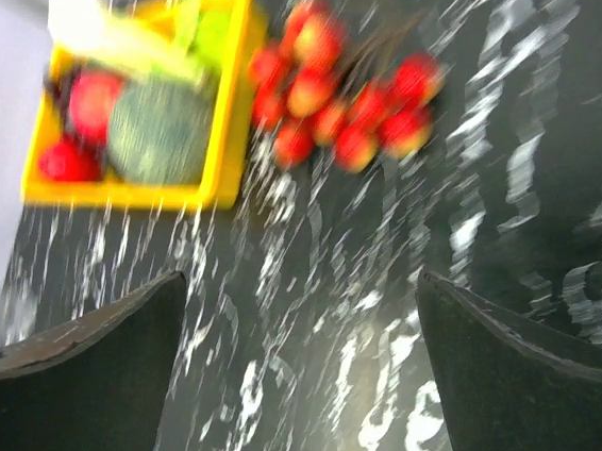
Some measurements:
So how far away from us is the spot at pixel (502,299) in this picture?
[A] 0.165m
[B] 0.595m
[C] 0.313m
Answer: [C]
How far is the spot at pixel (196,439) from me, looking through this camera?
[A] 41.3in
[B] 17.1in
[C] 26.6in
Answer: [B]
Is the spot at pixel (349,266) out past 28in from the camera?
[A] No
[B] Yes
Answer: [A]
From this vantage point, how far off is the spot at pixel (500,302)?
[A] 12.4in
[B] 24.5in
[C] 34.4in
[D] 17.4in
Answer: [A]
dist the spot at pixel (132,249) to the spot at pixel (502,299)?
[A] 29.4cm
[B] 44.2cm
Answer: [B]
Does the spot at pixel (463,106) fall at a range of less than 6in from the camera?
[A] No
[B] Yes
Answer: [A]
